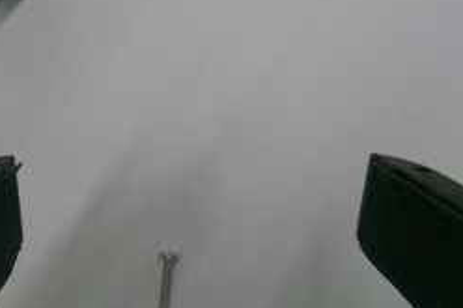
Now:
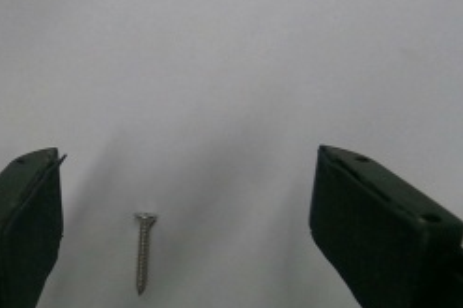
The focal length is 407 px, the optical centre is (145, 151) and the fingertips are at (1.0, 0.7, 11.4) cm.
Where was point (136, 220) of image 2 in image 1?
[161, 259]
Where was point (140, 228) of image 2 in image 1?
[164, 267]
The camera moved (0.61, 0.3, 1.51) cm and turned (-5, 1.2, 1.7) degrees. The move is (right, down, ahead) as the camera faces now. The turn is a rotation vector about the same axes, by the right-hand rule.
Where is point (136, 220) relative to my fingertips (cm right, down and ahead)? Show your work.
In image 1: (161, 259)
Lens distortion: small
Corrected for the turn = (161, 259) rotated by (5, -1.2, -1.7) degrees = (155, 221)
Shift in x = 155 - 136 = 19 px
Pixels from centre = 155 - 145 = 10 px
Depth = (focal length * move right - pixels from centre * move ahead) / shift = (407 * 0.61 - 10 * 1.51) / 19 = (248.27 - 15.1) / 19 = 233.17 / 19 = 12.3 cm
Right of the camera = (x - centre x) * depth / focal length = (136 - 145) * 12.3 / 407 = -0.3 cm
Down from the camera = (y - centre y) * depth / focal length = (220 - 151) * 12.3 / 407 = 2.1 cm
Offset = (right, down, depth) - fingertips = (-0.3, 2.1, 12.3) - (1.0, 0.7, 11.4) = (-1.3, 1.4, 0.9) cm
Between the fingers? maybe
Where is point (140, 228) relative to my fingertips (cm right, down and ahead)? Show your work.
In image 1: (164, 267)
Lens distortion: small
Corrected for the turn = (164, 267) rotated by (5, -1.2, -1.7) degrees = (158, 229)
Shift in x = 158 - 140 = 18 px
Pixels from centre = 158 - 145 = 13 px
Depth = (focal length * move right - pixels from centre * move ahead) / shift = (407 * 0.61 - 13 * 1.51) / 18 = (248.27 - 19.63) / 18 = 228.64 / 18 = 12.7 cm
Right of the camera = (x - centre x) * depth / focal length = (140 - 145) * 12.7 / 407 = -0.2 cm
Down from the camera = (y - centre y) * depth / focal length = (228 - 151) * 12.7 / 407 = 2.4 cm
Offset = (right, down, depth) - fingertips = (-0.2, 2.4, 12.7) - (1.0, 0.7, 11.4) = (-1.2, 1.7, 1.3) cm
Between the fingers? no
